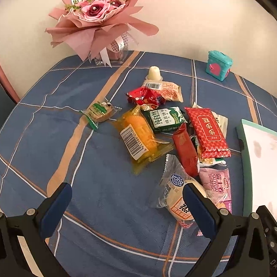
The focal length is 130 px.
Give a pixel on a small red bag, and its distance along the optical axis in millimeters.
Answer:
(144, 97), 242 millimeters

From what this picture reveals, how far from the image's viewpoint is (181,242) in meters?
0.144

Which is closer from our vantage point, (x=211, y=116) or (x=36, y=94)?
(x=211, y=116)

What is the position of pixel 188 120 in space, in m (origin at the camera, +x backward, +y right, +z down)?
(-0.248, 0.101, -0.036)

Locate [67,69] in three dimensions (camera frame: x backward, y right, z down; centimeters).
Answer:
(-43.5, -28.9, -29.5)

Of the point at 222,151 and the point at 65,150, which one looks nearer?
the point at 222,151

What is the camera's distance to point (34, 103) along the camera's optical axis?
13.17 inches

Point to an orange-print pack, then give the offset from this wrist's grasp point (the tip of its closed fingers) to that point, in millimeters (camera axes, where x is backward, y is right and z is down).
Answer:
[168,89], offset (-144, 78, -150)

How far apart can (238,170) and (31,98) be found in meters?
0.657

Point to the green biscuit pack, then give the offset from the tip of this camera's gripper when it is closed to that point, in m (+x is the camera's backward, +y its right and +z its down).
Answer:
[164, 119], offset (-0.109, 0.060, -0.077)

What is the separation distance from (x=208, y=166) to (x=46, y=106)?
1.405 feet

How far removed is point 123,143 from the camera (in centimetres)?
23.9

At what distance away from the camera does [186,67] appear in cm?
38.6

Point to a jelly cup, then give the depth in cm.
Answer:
[155,73], 32.1 cm

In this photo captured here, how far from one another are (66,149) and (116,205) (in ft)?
0.485

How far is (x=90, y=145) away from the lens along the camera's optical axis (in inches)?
9.40

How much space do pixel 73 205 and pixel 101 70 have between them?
405mm

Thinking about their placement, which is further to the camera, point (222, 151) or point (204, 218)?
point (222, 151)

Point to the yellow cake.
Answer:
[140,138]

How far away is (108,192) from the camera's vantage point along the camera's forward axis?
0.192 metres

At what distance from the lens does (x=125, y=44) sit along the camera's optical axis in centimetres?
30.6

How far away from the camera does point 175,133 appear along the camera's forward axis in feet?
0.636
